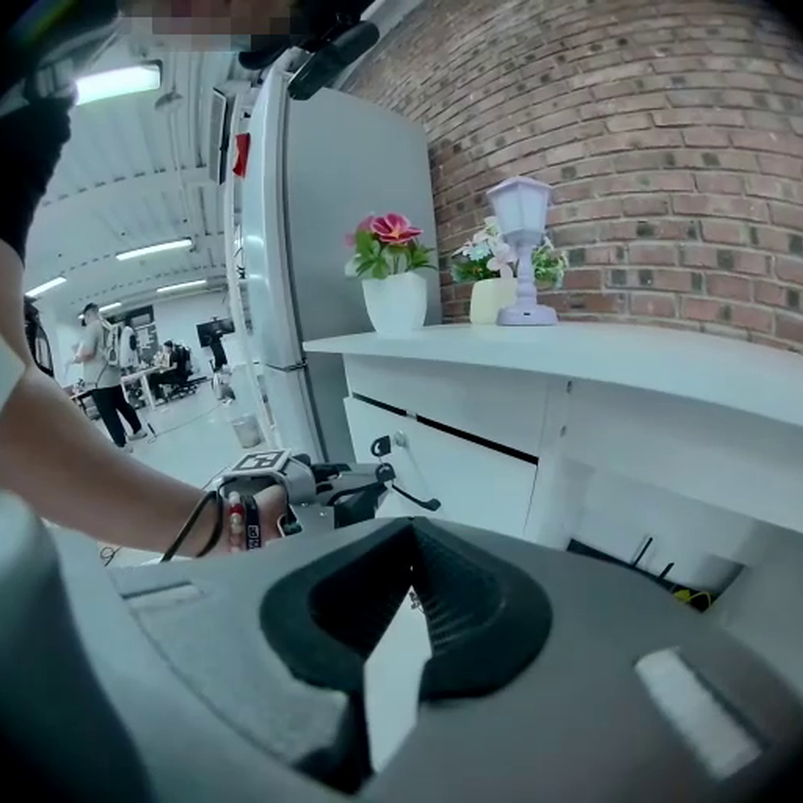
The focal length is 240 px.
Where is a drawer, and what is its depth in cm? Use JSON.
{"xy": [482, 486], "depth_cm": 20.9}
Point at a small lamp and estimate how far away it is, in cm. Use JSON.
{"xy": [521, 201], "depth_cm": 20.1}
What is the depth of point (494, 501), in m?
0.202
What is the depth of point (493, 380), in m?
0.178
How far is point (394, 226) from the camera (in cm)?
24.0
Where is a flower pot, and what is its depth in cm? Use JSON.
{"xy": [396, 300], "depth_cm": 26.8}
